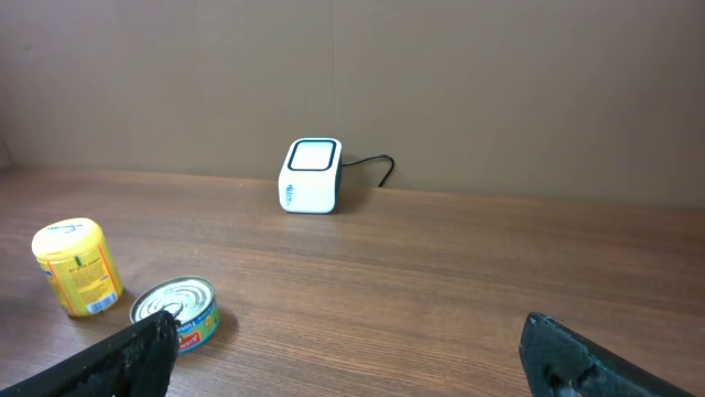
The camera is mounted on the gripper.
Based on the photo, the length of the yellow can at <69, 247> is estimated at 3.9 in.
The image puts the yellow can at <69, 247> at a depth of 13.2 in.
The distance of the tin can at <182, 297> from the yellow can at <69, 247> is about 4.6 in.
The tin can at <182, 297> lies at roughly 13.4 in from the camera.
